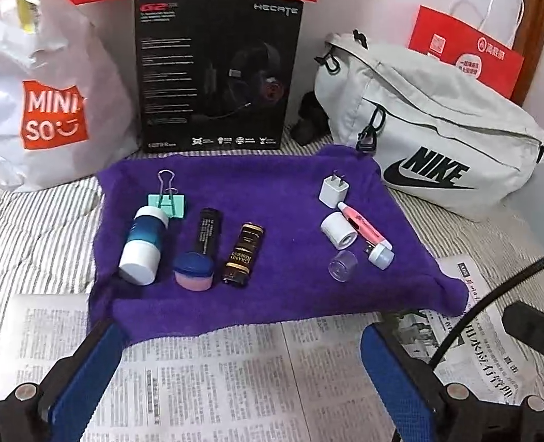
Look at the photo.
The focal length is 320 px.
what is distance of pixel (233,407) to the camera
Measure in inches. Approximately 8.4 in.
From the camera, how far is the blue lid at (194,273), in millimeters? 262 mm from the camera.
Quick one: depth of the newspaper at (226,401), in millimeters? Roughly 217 mm.
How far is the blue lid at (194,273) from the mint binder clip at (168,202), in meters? Looks like 0.113 m.
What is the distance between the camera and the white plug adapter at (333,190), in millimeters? The camera is 381 mm from the white plug adapter at (333,190).
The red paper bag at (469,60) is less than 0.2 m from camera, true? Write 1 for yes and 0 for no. 0
